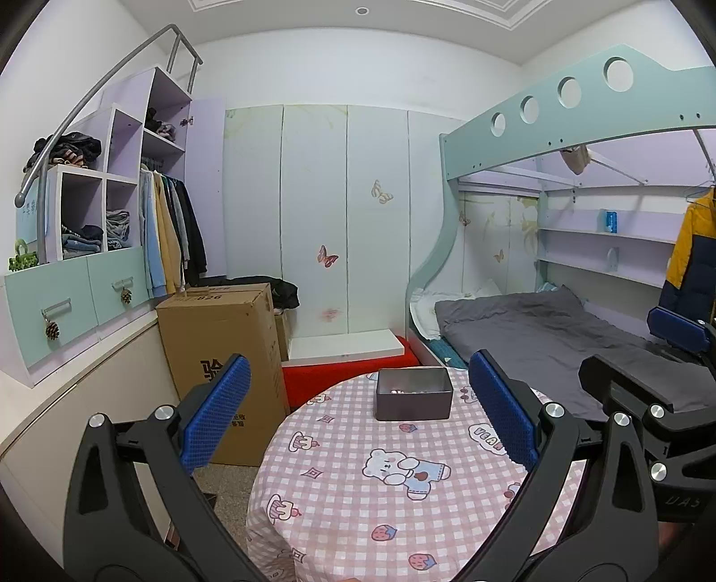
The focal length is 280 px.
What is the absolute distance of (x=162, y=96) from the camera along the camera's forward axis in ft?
3.39

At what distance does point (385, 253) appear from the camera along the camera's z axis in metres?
1.70

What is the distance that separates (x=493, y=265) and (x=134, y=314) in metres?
2.12

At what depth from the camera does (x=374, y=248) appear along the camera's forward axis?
1682mm

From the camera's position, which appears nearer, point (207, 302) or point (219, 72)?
point (207, 302)

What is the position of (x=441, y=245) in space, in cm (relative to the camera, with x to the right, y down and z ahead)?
(51.7, -19.8, 172.0)

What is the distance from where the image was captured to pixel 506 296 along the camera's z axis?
155.8 centimetres

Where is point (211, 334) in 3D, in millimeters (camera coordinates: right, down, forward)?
(-544, 213, 895)

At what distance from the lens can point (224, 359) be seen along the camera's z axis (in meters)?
0.92

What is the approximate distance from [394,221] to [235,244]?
97.6 cm

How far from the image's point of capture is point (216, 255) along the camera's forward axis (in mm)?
1455

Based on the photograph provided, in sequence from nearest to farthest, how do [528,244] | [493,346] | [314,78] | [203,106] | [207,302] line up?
[207,302]
[493,346]
[203,106]
[314,78]
[528,244]

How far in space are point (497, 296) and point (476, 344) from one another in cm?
50.7

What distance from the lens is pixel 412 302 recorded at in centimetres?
171.4

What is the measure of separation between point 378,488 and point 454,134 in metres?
1.69

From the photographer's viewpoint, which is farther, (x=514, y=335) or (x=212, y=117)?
(x=212, y=117)

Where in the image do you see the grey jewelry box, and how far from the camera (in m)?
[413,395], 0.456 m

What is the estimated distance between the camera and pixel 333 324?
5.639 feet

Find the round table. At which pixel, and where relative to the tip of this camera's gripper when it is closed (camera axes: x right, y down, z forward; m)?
(340, 506), offset (-0.026, 0.277, 0.146)
